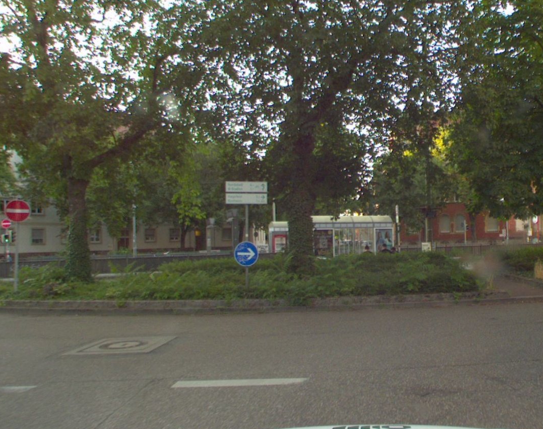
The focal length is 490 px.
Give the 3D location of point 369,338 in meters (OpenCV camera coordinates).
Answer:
(1.53, 1.89, 7.35)

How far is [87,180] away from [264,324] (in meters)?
8.80

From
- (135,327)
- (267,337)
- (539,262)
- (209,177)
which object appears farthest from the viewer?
(209,177)

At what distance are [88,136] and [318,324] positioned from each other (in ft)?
25.5

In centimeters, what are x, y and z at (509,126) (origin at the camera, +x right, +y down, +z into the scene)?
(703, -259, 1364)

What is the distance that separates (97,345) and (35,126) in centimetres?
812

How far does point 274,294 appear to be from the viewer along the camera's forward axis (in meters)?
11.8

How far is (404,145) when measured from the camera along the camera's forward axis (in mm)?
16443

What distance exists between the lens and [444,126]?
1234cm

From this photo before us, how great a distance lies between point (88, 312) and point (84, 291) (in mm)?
1860

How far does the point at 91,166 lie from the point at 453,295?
11044mm

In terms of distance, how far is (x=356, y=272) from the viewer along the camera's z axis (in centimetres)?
1421

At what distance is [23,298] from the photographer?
46.4ft

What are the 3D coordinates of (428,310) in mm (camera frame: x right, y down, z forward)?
(3413, 2037, 10093)

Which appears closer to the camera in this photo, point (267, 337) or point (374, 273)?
point (267, 337)

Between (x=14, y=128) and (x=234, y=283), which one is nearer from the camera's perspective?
(x=234, y=283)

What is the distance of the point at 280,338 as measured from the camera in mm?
7797

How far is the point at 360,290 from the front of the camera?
38.3 ft

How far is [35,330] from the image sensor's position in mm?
10303

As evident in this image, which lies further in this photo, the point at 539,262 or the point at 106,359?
the point at 539,262

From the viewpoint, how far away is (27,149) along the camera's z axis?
59.8ft

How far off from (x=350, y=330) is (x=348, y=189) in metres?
10.1

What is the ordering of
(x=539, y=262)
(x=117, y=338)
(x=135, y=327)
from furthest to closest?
(x=539, y=262) > (x=135, y=327) > (x=117, y=338)
